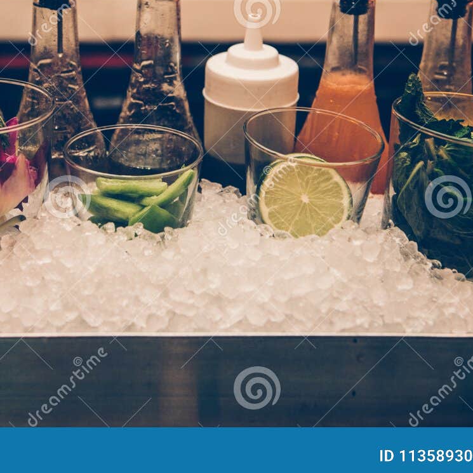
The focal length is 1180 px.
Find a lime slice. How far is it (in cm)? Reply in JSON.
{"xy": [304, 198], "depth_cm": 66.3}
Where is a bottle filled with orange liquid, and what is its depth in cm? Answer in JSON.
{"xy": [348, 58], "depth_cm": 72.2}
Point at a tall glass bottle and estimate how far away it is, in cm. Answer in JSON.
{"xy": [57, 37], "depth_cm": 72.2}
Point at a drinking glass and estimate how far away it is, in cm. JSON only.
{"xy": [470, 185], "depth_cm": 63.5}
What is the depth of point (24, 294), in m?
0.627
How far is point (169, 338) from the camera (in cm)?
60.1
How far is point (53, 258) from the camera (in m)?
0.642
